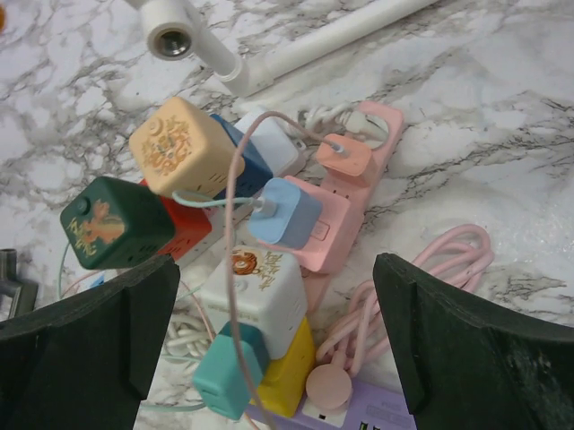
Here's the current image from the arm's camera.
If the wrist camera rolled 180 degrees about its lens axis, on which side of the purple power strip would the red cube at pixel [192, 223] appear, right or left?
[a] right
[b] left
a
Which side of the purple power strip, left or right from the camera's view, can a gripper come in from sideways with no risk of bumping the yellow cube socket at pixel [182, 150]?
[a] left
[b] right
b
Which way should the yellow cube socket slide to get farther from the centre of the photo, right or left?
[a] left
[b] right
a
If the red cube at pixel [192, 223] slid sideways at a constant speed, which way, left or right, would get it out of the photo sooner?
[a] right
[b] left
b
